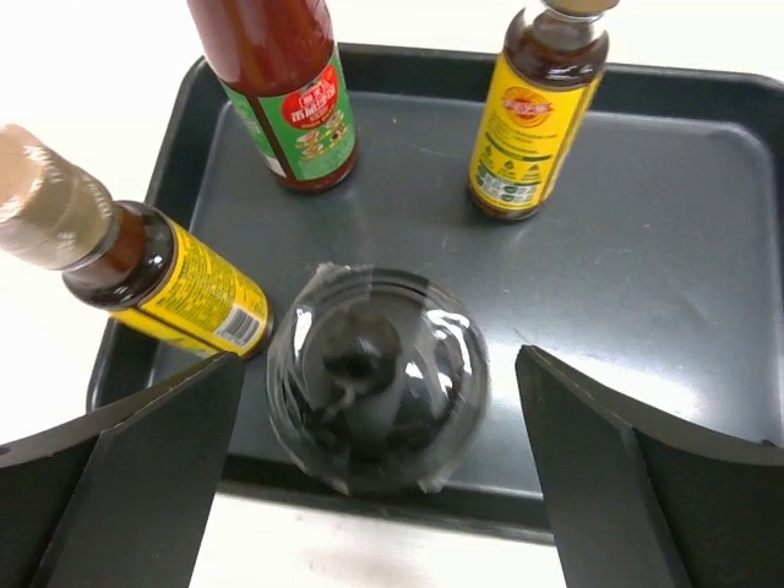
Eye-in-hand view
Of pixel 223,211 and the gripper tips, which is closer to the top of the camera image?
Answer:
pixel 223,211
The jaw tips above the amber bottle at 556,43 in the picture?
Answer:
no
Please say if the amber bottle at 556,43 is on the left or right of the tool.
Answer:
right
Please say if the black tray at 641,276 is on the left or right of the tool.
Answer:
right
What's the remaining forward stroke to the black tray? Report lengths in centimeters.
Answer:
8.6 centimeters
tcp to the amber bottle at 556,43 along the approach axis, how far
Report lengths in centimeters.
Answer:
8.0 centimeters
